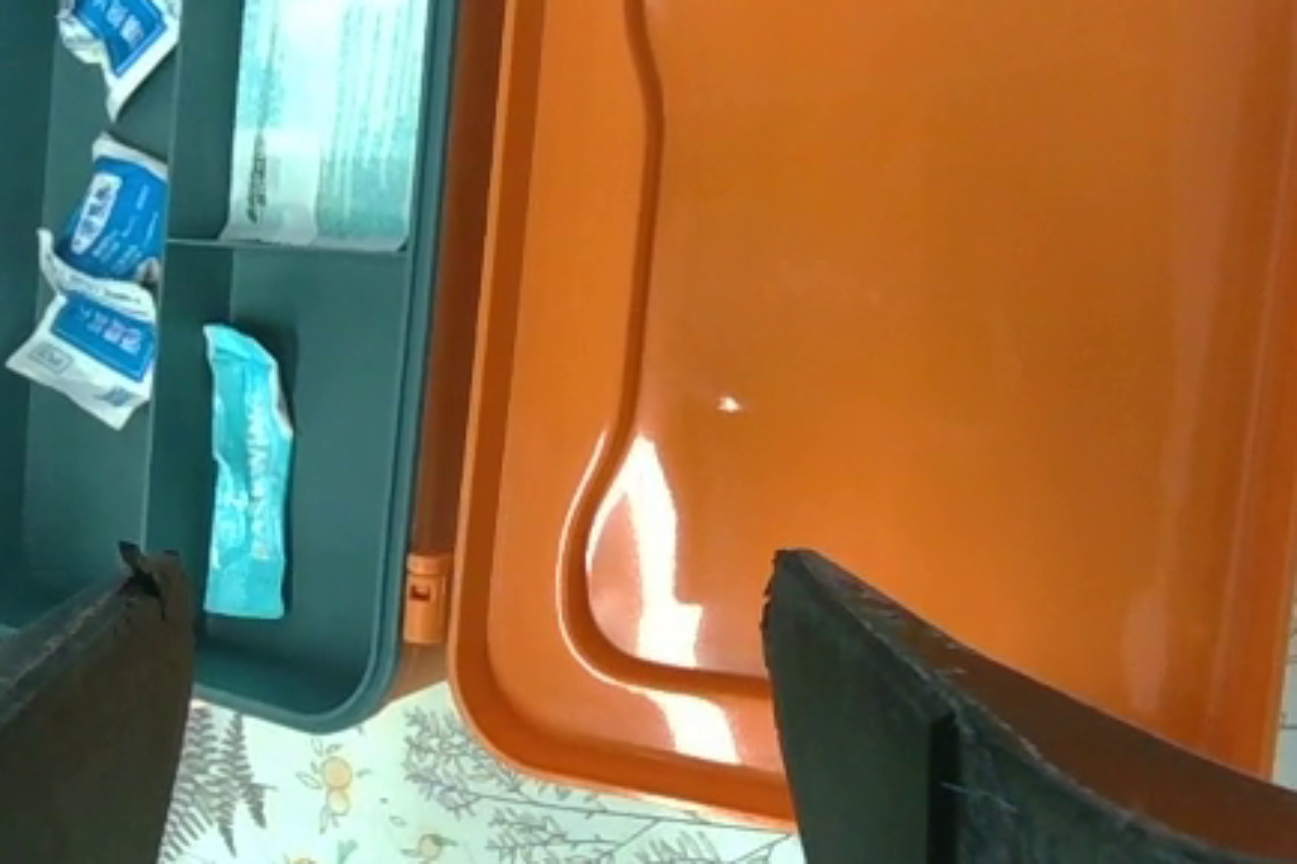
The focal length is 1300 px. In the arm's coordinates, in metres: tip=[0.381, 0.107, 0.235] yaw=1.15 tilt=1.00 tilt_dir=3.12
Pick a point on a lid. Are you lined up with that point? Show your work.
Lid: at (924, 312)
Spot straight below the gripper: (844, 510)
Gap right in the image ≈ 0.017 m
Gap up in the image ≈ 0.042 m
Image right, in the arm's axes = (cos(yaw), sin(yaw)) = (cos(1.15), sin(1.15)) = (0.408, 0.913)
Image up, in the arm's axes = (-sin(yaw), cos(yaw)) = (-0.913, 0.408)
Move = gap right × image right + gap up × image up = 0.017 × (0.408, 0.913) + 0.042 × (-0.913, 0.408) = (-0.031, 0.033) m
New position = tip + move = (0.381, 0.107) + (-0.031, 0.033) = (0.350, 0.140) m
Length of the move = √((-0.031)² + 0.033²) = 0.045 m
Lined up (within 0.02 m)? 0.045 ≥ 0.02, so no
